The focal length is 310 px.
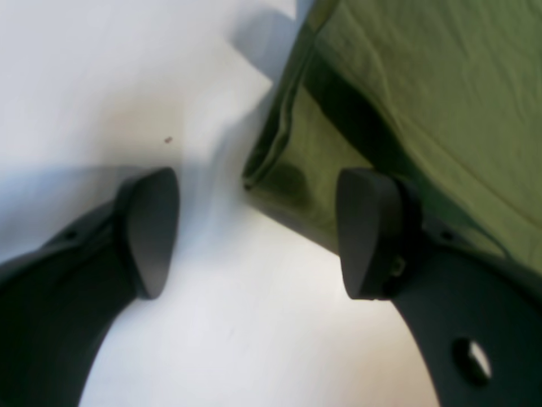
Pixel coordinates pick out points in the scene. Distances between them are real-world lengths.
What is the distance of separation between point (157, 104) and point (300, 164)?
6.4 centimetres

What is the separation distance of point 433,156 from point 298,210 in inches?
4.13

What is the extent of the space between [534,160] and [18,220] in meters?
0.333

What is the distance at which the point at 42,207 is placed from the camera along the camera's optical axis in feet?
0.323

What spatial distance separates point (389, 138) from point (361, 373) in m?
0.118

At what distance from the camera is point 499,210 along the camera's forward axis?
21.9 cm

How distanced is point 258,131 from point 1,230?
9.9 centimetres

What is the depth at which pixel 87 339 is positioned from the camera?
0.236 ft

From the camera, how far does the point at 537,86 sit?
260 millimetres

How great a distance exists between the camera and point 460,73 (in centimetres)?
21.1

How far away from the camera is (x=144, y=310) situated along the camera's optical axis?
0.359 ft

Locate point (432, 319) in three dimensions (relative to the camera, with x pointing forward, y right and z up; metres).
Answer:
(0.075, 0.039, -0.028)

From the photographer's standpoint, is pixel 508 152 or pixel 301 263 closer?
pixel 301 263

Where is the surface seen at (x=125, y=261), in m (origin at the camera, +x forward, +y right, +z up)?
(0.077, -0.037, -0.015)

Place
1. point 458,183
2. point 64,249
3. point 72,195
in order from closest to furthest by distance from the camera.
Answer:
point 64,249, point 72,195, point 458,183

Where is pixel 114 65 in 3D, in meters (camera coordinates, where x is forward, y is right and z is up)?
(0.112, -0.058, 0.051)

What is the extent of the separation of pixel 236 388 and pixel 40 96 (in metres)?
0.129

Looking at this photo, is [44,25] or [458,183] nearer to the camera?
[44,25]

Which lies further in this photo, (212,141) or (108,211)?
(212,141)

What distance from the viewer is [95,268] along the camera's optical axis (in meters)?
0.070

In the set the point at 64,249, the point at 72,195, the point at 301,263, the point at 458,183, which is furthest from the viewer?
the point at 458,183

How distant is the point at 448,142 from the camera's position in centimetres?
20.0

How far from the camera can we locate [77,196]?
0.103 m
